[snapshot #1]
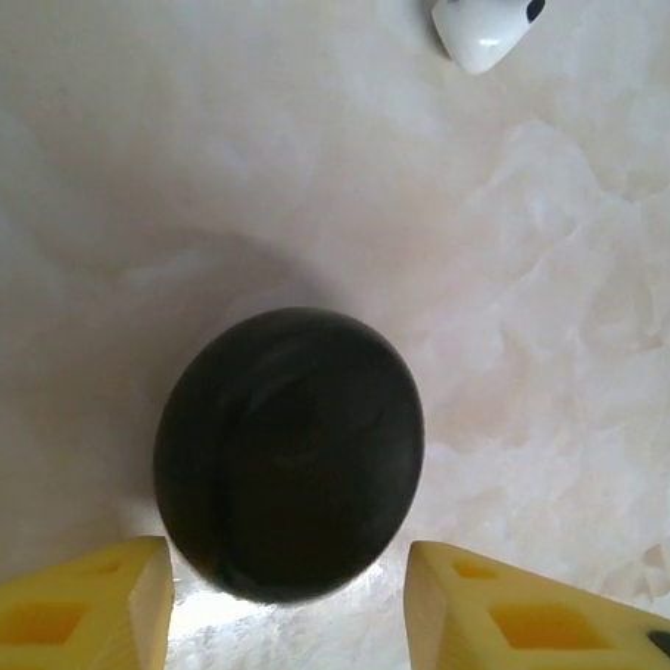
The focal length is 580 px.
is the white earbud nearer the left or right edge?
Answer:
Right
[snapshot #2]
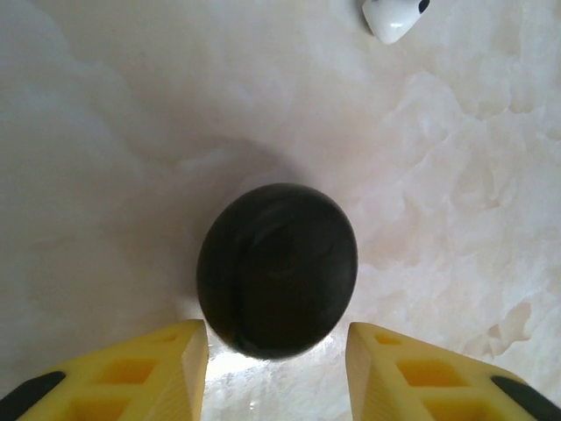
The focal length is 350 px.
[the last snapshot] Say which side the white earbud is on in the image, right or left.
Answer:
Right
